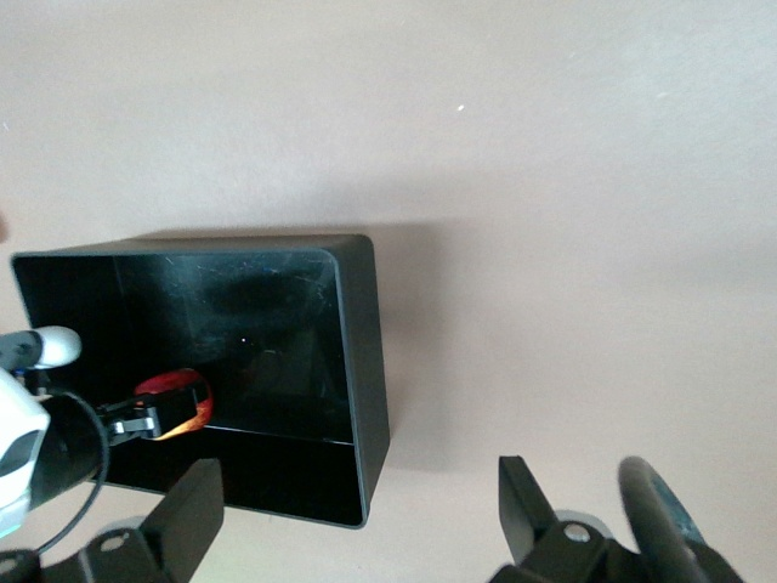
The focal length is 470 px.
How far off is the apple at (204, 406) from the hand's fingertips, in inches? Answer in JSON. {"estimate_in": 15.1}
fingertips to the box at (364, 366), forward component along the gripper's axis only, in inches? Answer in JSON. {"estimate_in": 8.6}
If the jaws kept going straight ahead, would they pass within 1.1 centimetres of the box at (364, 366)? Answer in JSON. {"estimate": false}
